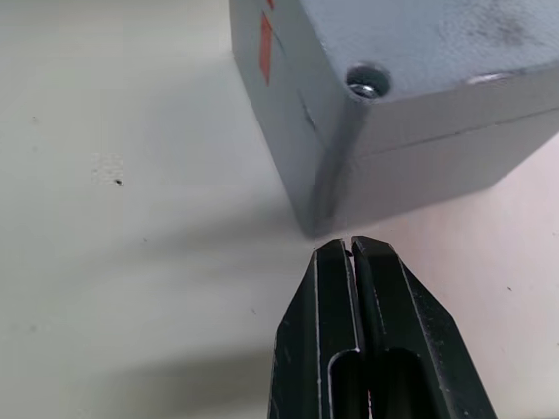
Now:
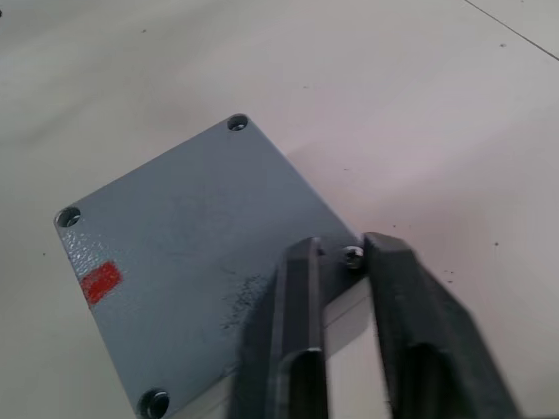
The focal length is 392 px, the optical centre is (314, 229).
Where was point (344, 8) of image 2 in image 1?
out of view
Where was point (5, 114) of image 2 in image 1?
out of view
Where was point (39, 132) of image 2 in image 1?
out of view
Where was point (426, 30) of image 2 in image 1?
out of view
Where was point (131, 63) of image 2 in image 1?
out of view
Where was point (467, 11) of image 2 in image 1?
out of view
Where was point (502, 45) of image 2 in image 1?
out of view
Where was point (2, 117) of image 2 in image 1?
out of view
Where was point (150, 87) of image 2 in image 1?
out of view
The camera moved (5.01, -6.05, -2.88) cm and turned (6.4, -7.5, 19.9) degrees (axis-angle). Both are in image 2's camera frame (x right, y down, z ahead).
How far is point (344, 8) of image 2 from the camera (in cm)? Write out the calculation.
Same point in image 1: out of view, so can't triangulate
Depth by eye ≈ 23.9 cm
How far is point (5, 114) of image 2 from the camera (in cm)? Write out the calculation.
Same point in image 1: out of view, so can't triangulate
Depth by eye ≈ 22.7 cm
